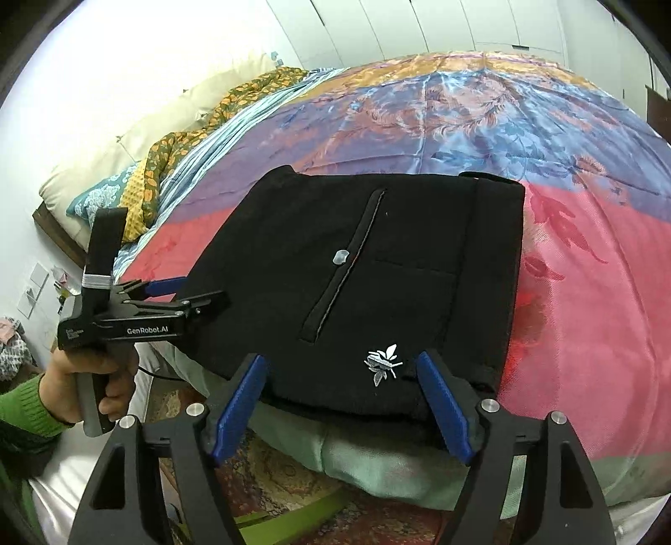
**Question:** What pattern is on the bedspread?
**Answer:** Floral and leafy prints

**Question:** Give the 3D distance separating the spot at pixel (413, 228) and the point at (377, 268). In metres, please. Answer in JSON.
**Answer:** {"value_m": 0.038}

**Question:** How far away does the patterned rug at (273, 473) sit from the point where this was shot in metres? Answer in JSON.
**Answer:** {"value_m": 0.538}

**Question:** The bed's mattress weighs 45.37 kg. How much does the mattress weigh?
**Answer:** The mattress weighs 45.37 kg.

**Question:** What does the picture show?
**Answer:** A folded black garment lies on a colorful bedspread, with a gripper in front and a hand holding a black device on the left.

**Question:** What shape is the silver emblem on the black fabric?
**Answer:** Like a sprig of leaves

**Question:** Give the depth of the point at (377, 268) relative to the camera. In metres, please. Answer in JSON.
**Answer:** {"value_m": 0.160}

